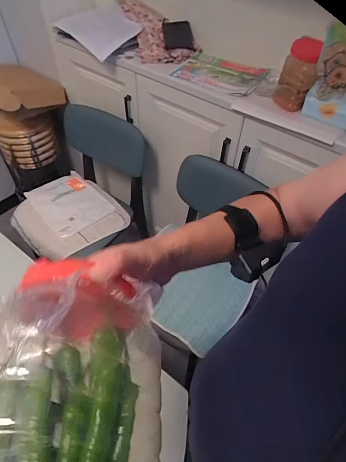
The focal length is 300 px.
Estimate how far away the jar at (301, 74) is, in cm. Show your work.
Edge pixels: (311, 37), (286, 110)
Physical size ~ 21.0 cm
Size in the image = sqrt((311 - 286)**2 + (110 - 37)**2) = 77 px
Depth = focal length * physical size / size in the image = 300 * 21.0 / 77 = 81.8 cm
